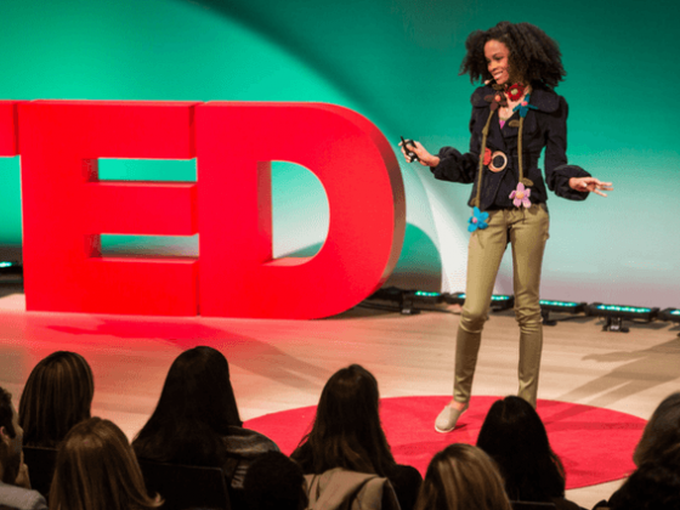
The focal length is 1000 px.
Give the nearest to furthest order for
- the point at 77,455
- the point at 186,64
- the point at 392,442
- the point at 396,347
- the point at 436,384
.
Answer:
1. the point at 77,455
2. the point at 392,442
3. the point at 436,384
4. the point at 396,347
5. the point at 186,64

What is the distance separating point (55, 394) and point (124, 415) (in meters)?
1.70

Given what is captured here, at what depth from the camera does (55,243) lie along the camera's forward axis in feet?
23.0

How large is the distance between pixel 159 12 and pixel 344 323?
9.61 feet

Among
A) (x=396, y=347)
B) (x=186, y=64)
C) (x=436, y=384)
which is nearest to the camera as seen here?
(x=436, y=384)

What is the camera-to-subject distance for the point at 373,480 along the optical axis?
2.32 m

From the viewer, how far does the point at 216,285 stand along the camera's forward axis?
6.90 metres

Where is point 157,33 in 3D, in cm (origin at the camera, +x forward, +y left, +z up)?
(774, 142, 172)

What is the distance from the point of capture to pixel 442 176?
13.9 ft

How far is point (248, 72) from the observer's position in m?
7.56

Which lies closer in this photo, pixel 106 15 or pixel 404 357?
pixel 404 357

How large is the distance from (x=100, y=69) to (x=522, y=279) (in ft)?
16.4

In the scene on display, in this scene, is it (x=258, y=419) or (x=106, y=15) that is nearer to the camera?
(x=258, y=419)

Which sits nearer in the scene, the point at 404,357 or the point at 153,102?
the point at 404,357

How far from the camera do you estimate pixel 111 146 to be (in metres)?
6.91

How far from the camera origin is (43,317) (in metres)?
6.83

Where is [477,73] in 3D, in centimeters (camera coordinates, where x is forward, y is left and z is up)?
(423, -58, 77)

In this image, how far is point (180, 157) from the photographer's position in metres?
6.84

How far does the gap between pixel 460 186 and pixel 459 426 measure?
325cm

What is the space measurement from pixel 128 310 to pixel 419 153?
11.2 feet

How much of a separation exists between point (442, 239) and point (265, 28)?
208 cm

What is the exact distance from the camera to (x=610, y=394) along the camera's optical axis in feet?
15.9

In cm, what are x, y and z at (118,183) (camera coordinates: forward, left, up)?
(693, 155, 50)
